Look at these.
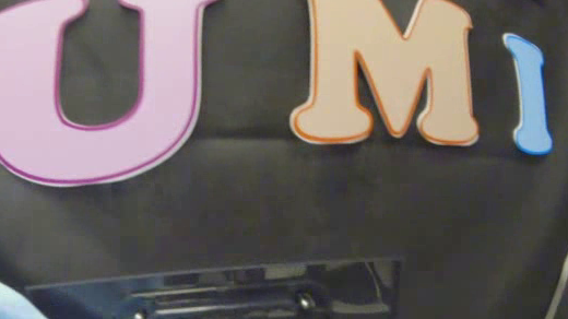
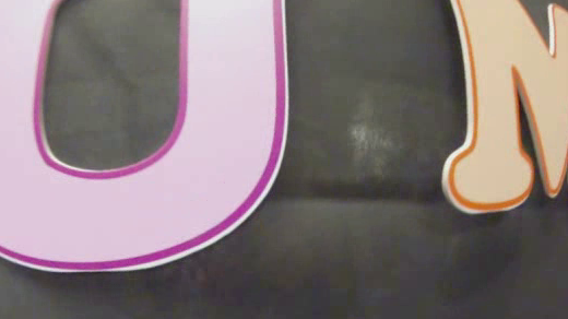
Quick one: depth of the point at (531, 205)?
It's roughly 0.276 m from the lens.
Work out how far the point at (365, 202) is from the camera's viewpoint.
0.241 m from the camera.
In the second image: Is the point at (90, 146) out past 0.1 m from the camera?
yes
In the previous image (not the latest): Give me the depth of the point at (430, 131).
Maybe 0.498 m.
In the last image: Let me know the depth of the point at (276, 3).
Somewhere near 0.231 m.
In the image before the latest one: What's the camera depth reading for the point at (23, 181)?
Somewhere near 0.348 m.
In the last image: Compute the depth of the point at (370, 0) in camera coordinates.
Roughly 0.245 m from the viewpoint.
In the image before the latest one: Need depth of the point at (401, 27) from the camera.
About 0.465 m.
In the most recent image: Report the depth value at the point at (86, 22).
Maybe 0.215 m.
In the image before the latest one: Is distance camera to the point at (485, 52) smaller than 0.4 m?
no
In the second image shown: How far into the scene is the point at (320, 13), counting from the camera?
I'd say 0.239 m.
